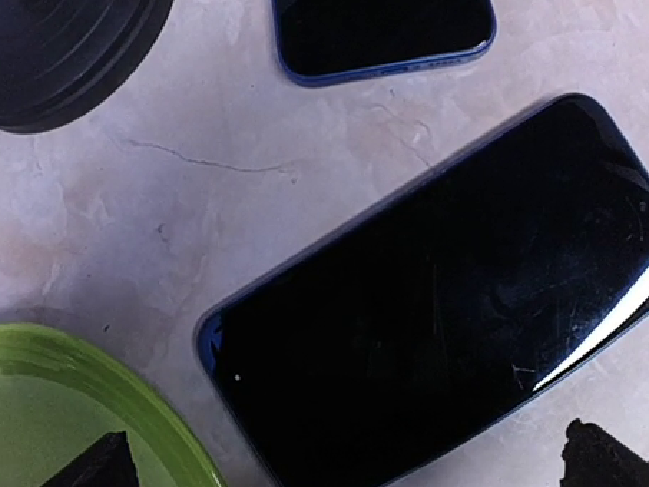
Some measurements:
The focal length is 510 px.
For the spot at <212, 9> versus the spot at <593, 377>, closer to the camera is the spot at <593, 377>.
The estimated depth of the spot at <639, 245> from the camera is 13.3 cm.
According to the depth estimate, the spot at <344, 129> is 15.6 cm from the camera.
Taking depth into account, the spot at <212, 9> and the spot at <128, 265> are 9.5 cm apart.
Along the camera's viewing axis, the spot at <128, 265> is 16.1 cm out.
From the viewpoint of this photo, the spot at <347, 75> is 15.2 cm away.
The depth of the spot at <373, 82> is 15.6 cm.
